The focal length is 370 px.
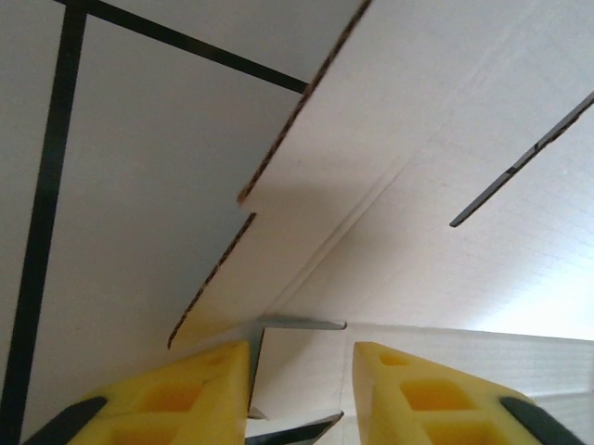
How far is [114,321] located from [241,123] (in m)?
0.06

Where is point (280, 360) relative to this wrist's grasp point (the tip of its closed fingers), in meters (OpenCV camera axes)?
(-0.005, 0.004, 0.008)

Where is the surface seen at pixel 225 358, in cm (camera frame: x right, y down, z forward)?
(-1.5, 2.9, 8.0)

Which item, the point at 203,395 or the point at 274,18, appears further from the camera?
the point at 274,18

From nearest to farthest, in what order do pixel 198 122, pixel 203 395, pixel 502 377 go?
1. pixel 203 395
2. pixel 198 122
3. pixel 502 377

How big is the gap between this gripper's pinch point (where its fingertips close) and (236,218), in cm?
4.0

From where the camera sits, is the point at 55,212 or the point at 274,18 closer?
the point at 55,212

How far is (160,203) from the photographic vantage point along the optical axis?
0.09 m

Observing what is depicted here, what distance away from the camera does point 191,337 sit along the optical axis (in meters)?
0.09

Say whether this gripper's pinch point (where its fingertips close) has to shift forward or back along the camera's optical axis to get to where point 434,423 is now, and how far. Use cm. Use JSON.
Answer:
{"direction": "back", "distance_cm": 3.6}

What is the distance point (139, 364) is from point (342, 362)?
0.06m

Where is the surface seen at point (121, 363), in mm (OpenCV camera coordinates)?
(-39, 31, 81)

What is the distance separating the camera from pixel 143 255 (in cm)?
8.4

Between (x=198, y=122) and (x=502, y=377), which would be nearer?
(x=198, y=122)

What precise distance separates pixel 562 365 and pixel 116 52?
0.803 ft

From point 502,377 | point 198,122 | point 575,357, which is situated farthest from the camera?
point 575,357

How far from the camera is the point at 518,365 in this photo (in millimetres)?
171

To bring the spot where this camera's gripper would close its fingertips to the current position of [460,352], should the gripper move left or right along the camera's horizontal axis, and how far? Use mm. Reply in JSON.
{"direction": "right", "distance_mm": 65}

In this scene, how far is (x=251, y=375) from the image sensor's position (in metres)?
0.10

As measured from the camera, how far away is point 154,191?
0.282 ft

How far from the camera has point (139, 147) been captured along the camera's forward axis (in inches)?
3.33

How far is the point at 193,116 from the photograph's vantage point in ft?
0.30

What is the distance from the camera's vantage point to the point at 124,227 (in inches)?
3.24

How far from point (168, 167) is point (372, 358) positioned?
6.4cm

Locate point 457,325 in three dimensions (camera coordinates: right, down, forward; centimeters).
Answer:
(6.4, 4.0, 14.4)

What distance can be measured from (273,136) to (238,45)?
0.03 m

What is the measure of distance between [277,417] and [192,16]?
0.355 ft
